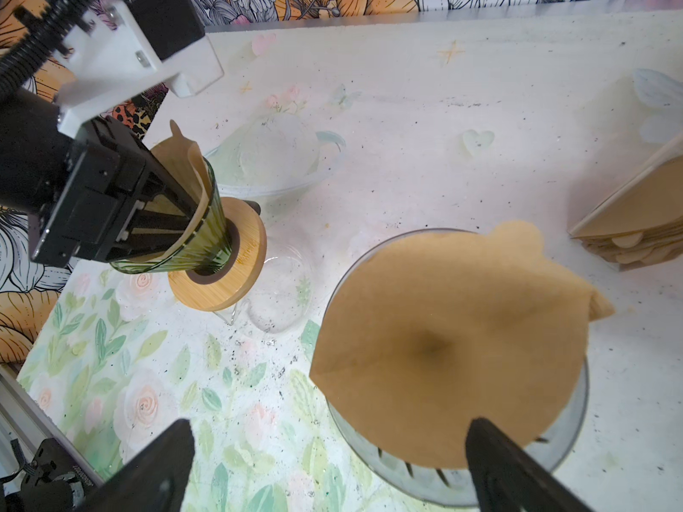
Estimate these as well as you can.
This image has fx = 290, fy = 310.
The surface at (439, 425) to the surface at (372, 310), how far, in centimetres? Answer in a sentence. The Euclidean distance from the surface at (439, 425) to the surface at (372, 310) measures 5.5 centimetres.
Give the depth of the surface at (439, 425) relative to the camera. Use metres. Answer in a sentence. In camera coordinates, the surface at (439, 425) has a depth of 0.118 metres.
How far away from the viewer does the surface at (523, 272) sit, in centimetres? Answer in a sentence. The surface at (523, 272) appears at a camera distance of 11.5 centimetres.
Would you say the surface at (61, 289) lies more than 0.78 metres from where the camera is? no
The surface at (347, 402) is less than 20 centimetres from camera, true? yes
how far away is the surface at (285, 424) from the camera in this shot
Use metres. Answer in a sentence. From where the picture was taken, the surface at (285, 424) is about 0.305 metres away.
